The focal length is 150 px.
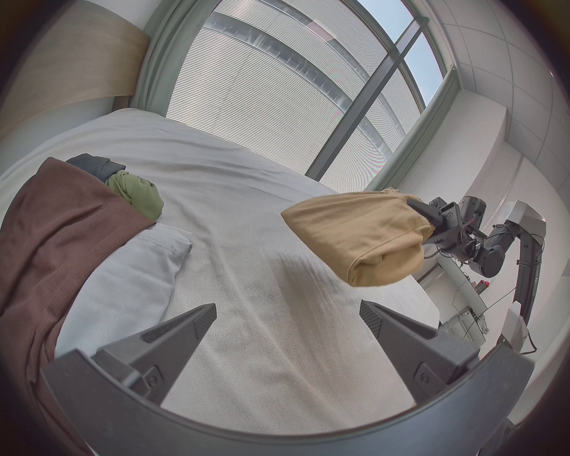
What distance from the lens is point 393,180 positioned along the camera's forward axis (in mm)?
1620

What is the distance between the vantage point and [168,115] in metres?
0.75

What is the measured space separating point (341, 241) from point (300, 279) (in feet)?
0.62

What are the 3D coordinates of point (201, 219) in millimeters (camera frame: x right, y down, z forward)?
(-172, -19, 293)

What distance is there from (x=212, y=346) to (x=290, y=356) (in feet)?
0.37

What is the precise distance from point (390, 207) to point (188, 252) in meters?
0.31

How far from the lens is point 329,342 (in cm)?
23.3

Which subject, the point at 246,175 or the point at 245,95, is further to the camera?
the point at 245,95

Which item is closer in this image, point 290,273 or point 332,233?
point 332,233

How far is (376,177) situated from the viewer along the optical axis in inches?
63.77

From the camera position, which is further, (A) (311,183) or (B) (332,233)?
(A) (311,183)

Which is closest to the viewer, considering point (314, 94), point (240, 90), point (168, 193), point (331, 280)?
point (168, 193)

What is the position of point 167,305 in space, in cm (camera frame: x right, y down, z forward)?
(-14.9, 9.8, 15.4)

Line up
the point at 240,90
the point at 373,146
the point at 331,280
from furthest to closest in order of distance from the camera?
the point at 373,146, the point at 240,90, the point at 331,280

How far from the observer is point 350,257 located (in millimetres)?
142

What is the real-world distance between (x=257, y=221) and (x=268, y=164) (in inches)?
26.00

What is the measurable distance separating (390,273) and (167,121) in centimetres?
115.0

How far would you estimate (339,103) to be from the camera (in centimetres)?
110.8

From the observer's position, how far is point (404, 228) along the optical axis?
0.16m

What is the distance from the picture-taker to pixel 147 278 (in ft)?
0.46

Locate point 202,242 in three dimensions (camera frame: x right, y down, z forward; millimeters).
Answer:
(-149, 25, 256)

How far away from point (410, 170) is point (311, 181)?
1.51 meters

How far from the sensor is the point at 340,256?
0.499ft
